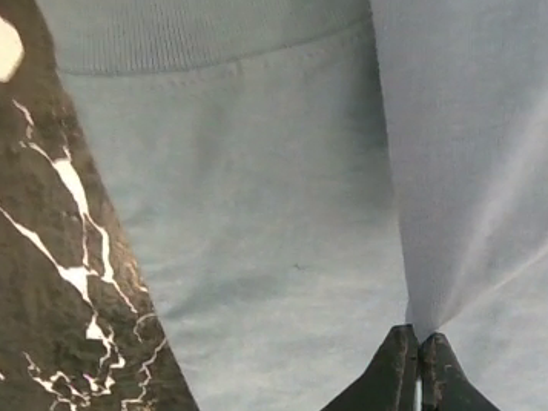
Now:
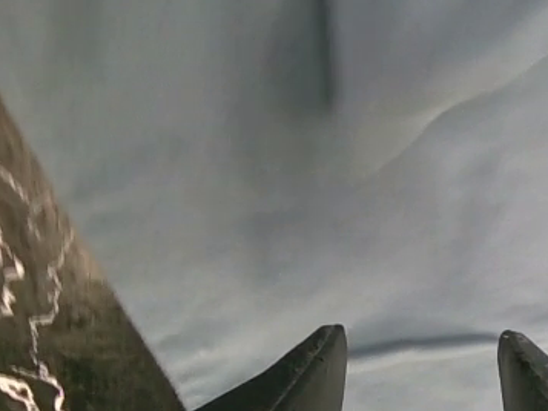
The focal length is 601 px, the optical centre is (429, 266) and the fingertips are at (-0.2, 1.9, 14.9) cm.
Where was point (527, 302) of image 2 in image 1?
out of view
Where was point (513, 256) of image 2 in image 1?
[514, 380]
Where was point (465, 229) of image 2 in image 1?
[475, 356]
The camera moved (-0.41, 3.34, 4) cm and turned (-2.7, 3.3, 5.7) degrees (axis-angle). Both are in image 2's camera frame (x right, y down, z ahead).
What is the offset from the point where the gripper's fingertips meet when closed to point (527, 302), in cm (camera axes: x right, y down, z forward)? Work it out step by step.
In image 1: out of view, so can't triangulate
Depth by eye ~ 20.7 cm
Right of the camera = (x - centre x) * depth / focal length = (527 - 429) * 20.7 / 601 = 3.4 cm
Down from the camera = (y - centre y) * depth / focal length = (302 - 266) * 20.7 / 601 = 1.2 cm
Offset = (right, down, depth) - fingertips = (3.4, 1.2, 20.7) - (-0.2, 1.9, 14.9) = (3.6, -0.7, 5.8) cm
Between the fingers? no
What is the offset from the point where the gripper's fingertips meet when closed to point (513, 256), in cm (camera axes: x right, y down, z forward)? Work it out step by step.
In image 1: (514, 380)
Lens distortion: small
Without the rotation = (514, 380) rotated by (2.7, -3.3, -5.7) degrees = (488, 343)
Disparity in y = 343 - 256 = 87 px
Pixels from centre = 343 - 266 = 77 px
Depth = (focal length * move down - pixels from centre * move ahead) / disparity = (601 * 3.34 - 77 * 4) / 87 = (2007.34 - 308) / 87 = 1699.34 / 87 = 19.5 cm
Right of the camera = (x - centre x) * depth / focal length = (513 - 429) * 19.5 / 601 = 2.7 cm
Down from the camera = (y - centre y) * depth / focal length = (256 - 266) * 19.5 / 601 = -0.3 cm
Offset = (right, down, depth) - fingertips = (2.7, -0.3, 19.5) - (-0.2, 1.9, 14.9) = (2.9, -2.2, 4.6) cm
Between the fingers? no
